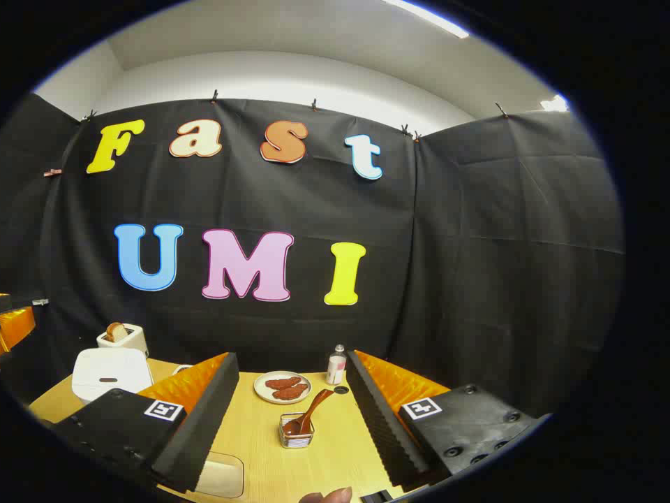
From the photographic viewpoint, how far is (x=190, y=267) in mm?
734

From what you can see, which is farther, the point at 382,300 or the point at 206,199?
the point at 382,300

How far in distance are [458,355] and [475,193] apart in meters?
0.771

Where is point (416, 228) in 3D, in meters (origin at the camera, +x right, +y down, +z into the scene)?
(0.425, -0.136, 1.101)

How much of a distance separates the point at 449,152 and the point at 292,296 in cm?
112.9

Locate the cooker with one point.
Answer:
(112, 374)

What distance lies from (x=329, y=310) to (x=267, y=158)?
788 millimetres

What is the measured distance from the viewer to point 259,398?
561 millimetres

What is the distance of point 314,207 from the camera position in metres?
0.920

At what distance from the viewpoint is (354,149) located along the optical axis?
101.2 centimetres

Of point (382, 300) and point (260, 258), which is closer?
point (260, 258)

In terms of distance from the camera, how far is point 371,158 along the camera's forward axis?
1.057 m

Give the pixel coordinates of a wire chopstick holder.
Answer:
(297, 431)

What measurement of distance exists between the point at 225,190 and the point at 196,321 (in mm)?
620

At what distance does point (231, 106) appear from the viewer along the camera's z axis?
772mm

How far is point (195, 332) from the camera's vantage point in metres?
0.732

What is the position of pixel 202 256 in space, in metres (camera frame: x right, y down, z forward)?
(-0.506, 0.021, 0.755)

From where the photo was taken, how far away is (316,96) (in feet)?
3.313

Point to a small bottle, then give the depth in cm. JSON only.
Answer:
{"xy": [337, 365], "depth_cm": 68.9}
